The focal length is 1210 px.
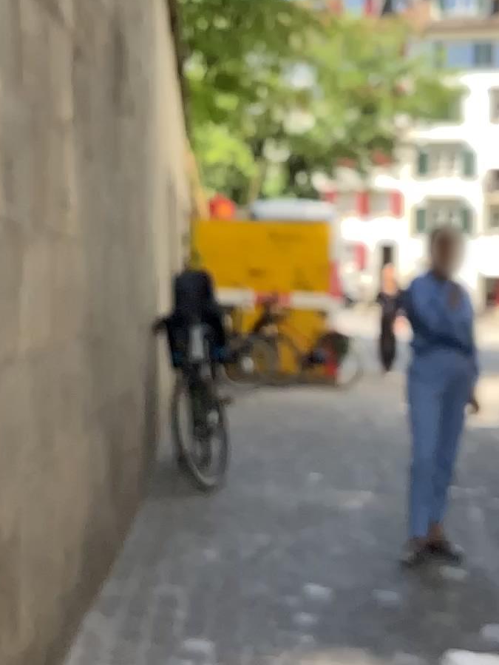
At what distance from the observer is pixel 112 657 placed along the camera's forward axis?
3915 mm

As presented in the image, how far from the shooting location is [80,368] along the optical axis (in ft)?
13.7

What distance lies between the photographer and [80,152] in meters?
4.29

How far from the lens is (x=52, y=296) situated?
3660 millimetres
